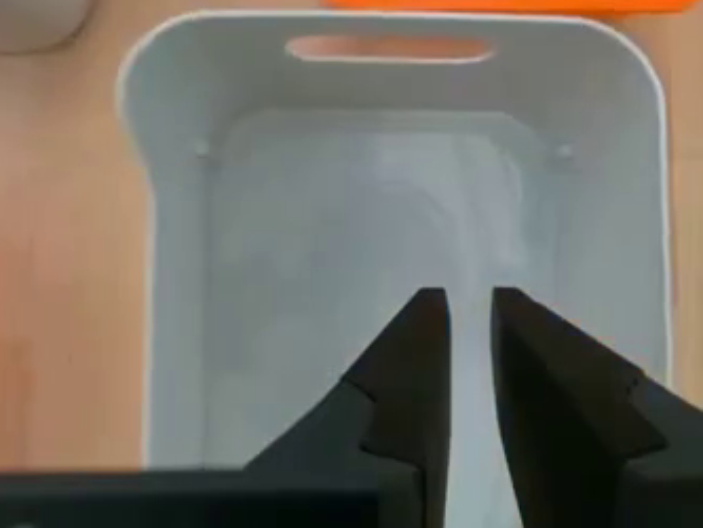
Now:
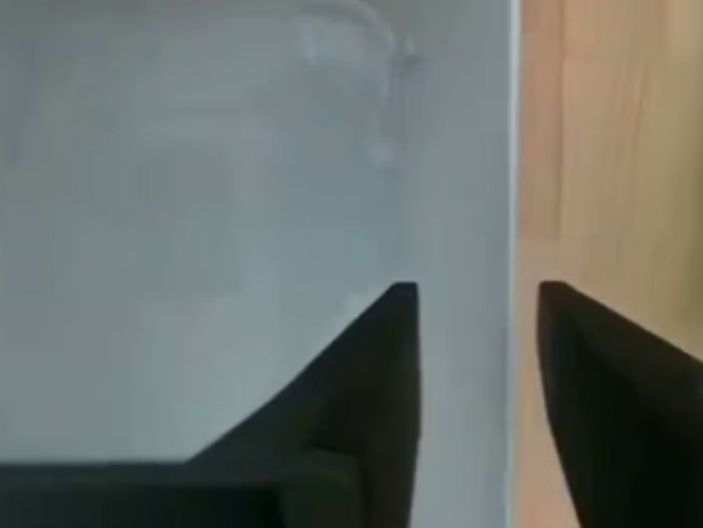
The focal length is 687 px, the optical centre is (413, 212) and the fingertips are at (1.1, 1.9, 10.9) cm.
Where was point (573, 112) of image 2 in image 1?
[683, 201]
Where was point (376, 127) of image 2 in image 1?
[532, 217]
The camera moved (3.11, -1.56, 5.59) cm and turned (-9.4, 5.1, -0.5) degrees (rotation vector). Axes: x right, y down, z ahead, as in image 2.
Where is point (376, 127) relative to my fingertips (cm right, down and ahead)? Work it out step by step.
Same point in image 1: (532, 217)
Lens distortion: small
Corrected for the turn = (532, 217) rotated by (9.4, -5.1, 0.5) degrees = (471, 105)
Parallax in x = 471 - 376 = 95 px
Pixels from centre = 471 - 413 = 58 px
Depth = (focal length × move right - pixels from centre × move ahead) / parallax = (687 × 3.11 - 58 × 5.59) / 95 = (2136.57 - 324.22) / 95 = 1812.35 / 95 = 19.1 cm
Right of the camera = (x - centre x) × depth / focal length = (376 - 413) × 19.1 / 687 = -1.0 cm
Down from the camera = (y - centre y) × depth / focal length = (127 - 212) × 19.1 / 687 = -2.4 cm
Offset = (right, down, depth) - fingertips = (-1.0, -2.4, 19.1) - (1.1, 1.9, 10.9) = (-2.1, -4.3, 8.2) cm
Is that point where the fingertips would close? no
